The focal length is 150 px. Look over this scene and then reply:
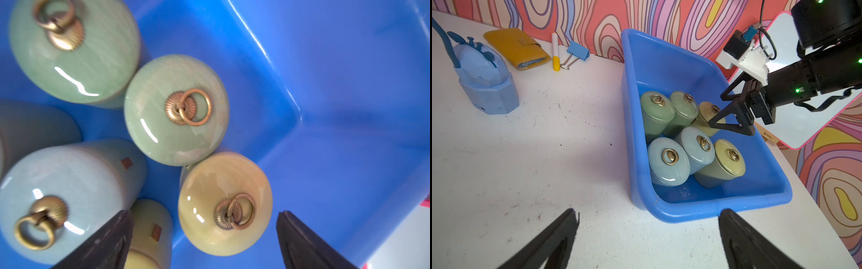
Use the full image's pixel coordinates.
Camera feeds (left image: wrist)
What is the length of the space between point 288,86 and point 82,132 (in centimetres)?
27.5

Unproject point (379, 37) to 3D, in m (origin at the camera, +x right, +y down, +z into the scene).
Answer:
(0.140, -0.072, 0.122)

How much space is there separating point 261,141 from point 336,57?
0.387 feet

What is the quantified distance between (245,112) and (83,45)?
0.590 feet

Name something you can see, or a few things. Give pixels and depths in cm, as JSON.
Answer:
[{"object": "yellow tea canister", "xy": [216, 186], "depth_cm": 11.4}]

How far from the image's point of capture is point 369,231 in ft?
0.331

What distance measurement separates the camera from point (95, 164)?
0.353 feet

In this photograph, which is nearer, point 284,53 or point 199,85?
point 199,85

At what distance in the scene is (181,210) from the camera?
0.385 feet

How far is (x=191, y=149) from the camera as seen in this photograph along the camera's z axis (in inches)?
4.46

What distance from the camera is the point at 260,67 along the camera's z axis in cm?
21.2

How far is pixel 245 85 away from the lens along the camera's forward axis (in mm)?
212

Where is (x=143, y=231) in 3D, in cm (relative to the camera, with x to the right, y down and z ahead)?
(-5.8, 8.1, 13.4)

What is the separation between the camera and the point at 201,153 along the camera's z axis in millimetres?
117

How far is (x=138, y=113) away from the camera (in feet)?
0.348

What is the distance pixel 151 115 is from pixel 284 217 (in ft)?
0.348

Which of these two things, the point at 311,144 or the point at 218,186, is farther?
the point at 311,144
